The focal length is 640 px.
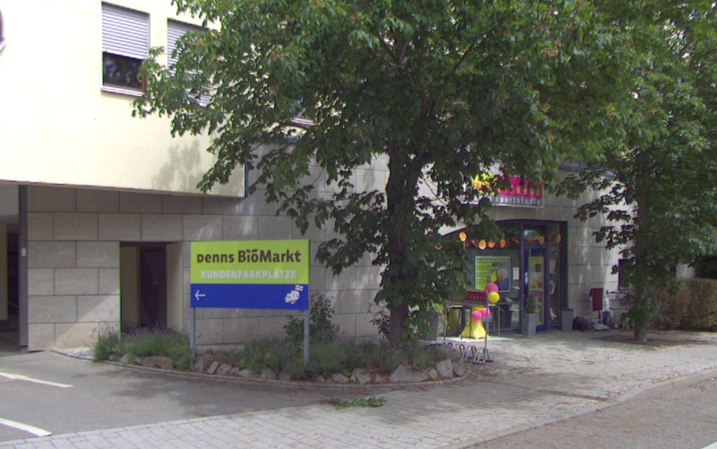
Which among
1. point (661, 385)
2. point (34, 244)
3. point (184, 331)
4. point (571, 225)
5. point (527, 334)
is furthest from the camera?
point (571, 225)

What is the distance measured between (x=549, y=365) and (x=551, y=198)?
7.05m

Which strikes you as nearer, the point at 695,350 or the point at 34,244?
the point at 34,244

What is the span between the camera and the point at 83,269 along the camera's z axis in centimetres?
1177

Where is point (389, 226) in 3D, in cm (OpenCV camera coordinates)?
(44, 4, 953)

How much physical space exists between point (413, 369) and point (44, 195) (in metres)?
7.53

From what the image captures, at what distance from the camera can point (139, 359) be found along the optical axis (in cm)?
1000

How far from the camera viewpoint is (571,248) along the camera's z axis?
1798 cm

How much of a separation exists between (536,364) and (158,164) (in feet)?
25.2

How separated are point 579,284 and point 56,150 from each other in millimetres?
13824

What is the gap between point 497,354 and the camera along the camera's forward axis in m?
12.4

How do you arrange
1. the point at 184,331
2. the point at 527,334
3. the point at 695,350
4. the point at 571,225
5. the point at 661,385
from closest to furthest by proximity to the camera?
the point at 661,385
the point at 184,331
the point at 695,350
the point at 527,334
the point at 571,225

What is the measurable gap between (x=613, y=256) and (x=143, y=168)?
14.1m

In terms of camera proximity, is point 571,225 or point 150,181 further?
point 571,225

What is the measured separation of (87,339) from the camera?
1173 centimetres

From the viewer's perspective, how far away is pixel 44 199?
11624mm

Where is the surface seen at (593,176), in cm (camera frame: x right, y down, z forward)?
(660, -127, 1870)

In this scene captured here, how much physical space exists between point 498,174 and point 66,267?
8015mm

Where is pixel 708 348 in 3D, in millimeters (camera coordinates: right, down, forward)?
(7328, 2535, 13866)

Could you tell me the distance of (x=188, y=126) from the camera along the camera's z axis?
33.3ft

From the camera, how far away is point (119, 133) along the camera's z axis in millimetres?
11249

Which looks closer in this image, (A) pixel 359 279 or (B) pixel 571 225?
(A) pixel 359 279

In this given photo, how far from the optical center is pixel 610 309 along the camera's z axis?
62.4 ft
